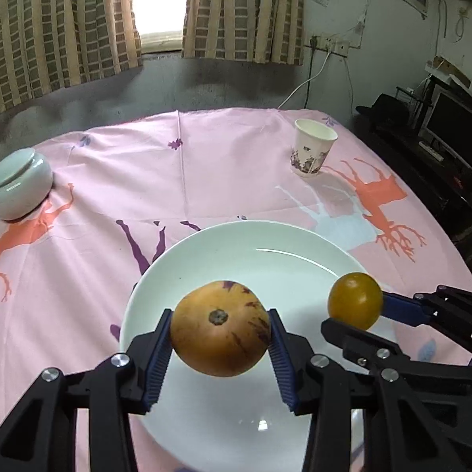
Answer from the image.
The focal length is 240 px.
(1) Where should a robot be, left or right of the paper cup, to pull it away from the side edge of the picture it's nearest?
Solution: Left.
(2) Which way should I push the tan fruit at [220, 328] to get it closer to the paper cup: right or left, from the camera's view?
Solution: Right.
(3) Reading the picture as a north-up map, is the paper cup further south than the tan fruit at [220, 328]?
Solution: No.
